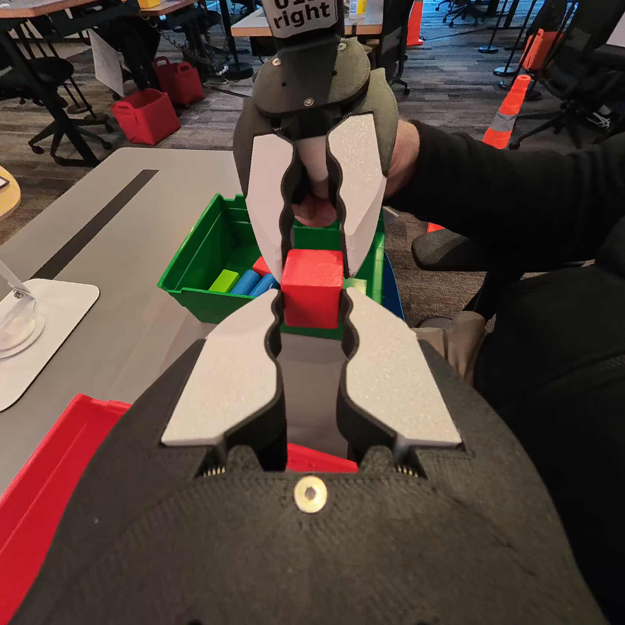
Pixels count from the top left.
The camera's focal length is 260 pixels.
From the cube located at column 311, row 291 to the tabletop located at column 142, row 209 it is 0.667 meters.
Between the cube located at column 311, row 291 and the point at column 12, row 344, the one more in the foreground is the cube located at column 311, row 291.
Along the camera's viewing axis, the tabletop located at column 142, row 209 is 0.610 meters out.
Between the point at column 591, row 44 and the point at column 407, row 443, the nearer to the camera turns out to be the point at column 407, row 443.
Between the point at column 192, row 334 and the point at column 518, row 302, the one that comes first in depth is the point at column 518, row 302.
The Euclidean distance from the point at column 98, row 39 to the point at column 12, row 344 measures 3.590 meters.
